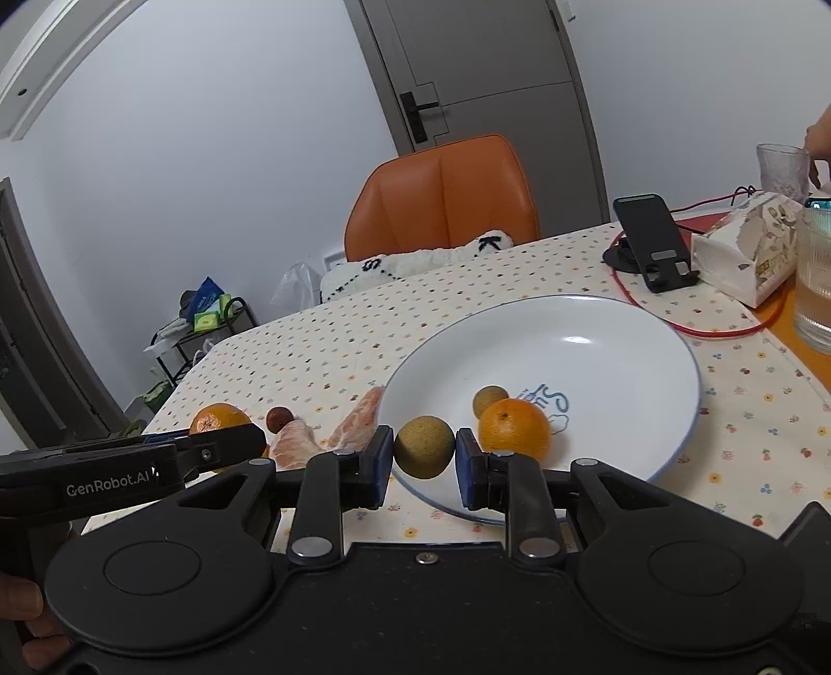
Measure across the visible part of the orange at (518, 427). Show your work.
True size ≈ 4.2 cm
Opposite edges: (479, 420), (550, 434)
Size in pixels = √((550 − 479)² + (434 − 420)²) = 72 px
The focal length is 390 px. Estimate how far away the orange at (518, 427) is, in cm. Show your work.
Distance = focal length × true size ÷ size in pixels = 390 × 4.2 ÷ 72 = 22.8 cm
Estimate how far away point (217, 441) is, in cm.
15.2
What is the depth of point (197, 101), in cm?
138.0
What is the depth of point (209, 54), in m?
1.256
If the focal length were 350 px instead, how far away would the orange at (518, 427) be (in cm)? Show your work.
Distance = focal length × true size ÷ size in pixels = 350 × 4.2 ÷ 72 = 20.4 cm
